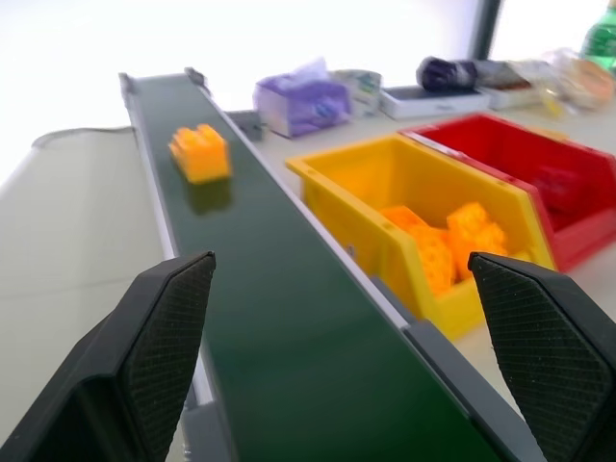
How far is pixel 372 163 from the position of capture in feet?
1.175

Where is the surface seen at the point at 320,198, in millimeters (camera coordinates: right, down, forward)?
(9, -25, 287)

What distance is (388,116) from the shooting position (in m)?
0.646

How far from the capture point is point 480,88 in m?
0.680

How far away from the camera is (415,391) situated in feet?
0.462

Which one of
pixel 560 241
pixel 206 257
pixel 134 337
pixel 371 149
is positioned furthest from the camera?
pixel 371 149

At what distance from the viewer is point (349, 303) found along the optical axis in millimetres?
179

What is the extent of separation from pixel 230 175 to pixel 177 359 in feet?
0.786

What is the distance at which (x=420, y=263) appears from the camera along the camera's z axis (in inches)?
8.56

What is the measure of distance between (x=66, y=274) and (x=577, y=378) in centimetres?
35.4

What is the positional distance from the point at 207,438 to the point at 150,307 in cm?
8.0

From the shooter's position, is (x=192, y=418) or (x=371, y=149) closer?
(x=192, y=418)

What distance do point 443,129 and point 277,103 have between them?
26.8 cm

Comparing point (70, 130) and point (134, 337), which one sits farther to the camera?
point (70, 130)

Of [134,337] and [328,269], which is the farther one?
[328,269]

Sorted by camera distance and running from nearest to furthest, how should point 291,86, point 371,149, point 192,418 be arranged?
point 192,418
point 371,149
point 291,86

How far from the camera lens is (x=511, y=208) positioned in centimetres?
27.1

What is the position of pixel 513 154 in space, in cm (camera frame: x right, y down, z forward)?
(21.1, -8.0, 39.1)

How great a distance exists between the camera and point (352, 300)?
181mm

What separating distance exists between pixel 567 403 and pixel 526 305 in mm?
19

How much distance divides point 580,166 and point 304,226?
27.0 centimetres

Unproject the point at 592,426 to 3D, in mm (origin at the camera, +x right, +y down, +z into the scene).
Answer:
(45, 31, 60)

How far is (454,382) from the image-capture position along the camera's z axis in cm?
13.9
